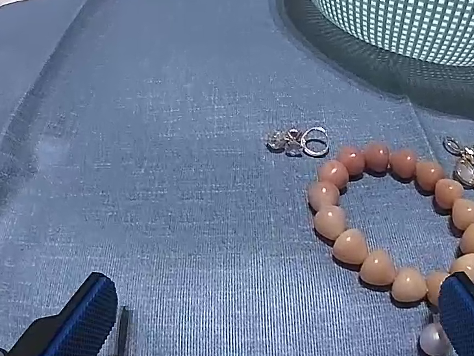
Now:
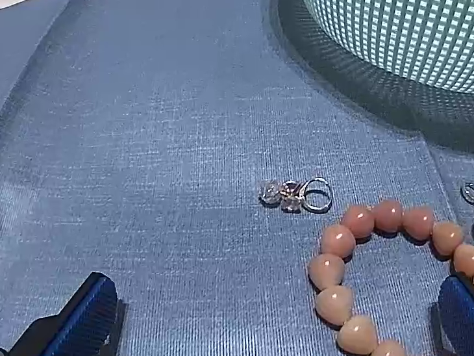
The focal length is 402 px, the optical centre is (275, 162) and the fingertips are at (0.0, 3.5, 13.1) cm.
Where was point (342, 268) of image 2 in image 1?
[338, 196]
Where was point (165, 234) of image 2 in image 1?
[185, 172]
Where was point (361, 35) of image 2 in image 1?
[357, 17]
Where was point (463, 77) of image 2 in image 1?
[447, 51]
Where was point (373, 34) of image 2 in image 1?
[368, 15]
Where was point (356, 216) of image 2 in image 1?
[348, 155]
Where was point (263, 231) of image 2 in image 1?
[269, 170]
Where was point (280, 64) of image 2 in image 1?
[285, 41]
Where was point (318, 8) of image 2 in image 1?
out of view
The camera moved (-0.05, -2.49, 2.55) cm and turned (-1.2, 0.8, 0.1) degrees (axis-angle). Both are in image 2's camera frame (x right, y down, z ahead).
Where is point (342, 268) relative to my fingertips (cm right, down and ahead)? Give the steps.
Same point in image 1: (338, 196)
Lens distortion: small
Without the rotation = (338, 196) rotated by (1.2, -0.8, -0.1) degrees = (332, 187)
Shift in y = 187 - 268 = -81 px
Pixels from centre = 187 - 162 = 25 px
Depth = (focal length * move down - pixels from centre * move ahead) / shift = (402 * (-2.49) - 25 * 2.55) / (-81) = (-1000.98 - 63.75) / (-81) = -1064.73 / (-81) = 13.1 cm
Right of the camera ~ 2.3 cm
Down from the camera ~ 3.6 cm
From the fingertips = (right, down, depth) - fingertips = (2.3, 3.6, 13.1) - (0.0, 3.5, 13.1) = (2.3, 0.1, 0.0) cm
Between the fingers? maybe
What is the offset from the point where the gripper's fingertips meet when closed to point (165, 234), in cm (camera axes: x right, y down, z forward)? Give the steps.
Same point in image 1: (185, 172)
Lens distortion: small
Without the rotation = (185, 172) rotated by (1.2, -0.8, -0.1) degrees = (179, 164)
Shift in y = 164 - 234 = -70 px
Pixels from centre = 164 - 162 = 2 px
Depth = (focal length * move down - pixels from centre * move ahead) / shift = (402 * (-2.49) - 2 * 2.55) / (-70) = (-1000.98 - 5.1) / (-70) = -1006.08 / (-70) = 14.4 cm
Right of the camera ~ -4.1 cm
Down from the camera ~ 2.7 cm
From the fingertips = (right, down, depth) - fingertips = (-4.1, 2.7, 14.4) - (0.0, 3.5, 13.1) = (-4.1, -0.8, 1.3) cm
Between the fingers? no
